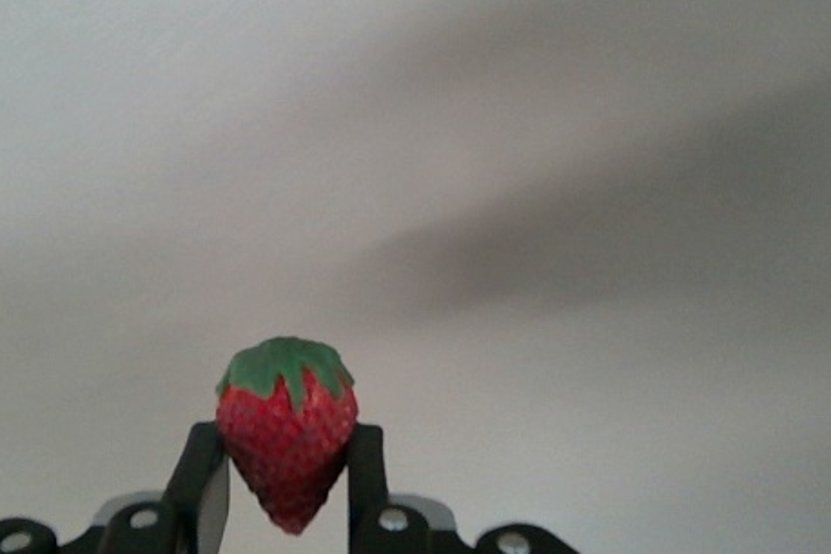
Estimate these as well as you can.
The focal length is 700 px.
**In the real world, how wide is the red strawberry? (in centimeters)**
2.8

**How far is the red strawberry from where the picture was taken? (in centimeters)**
14.2

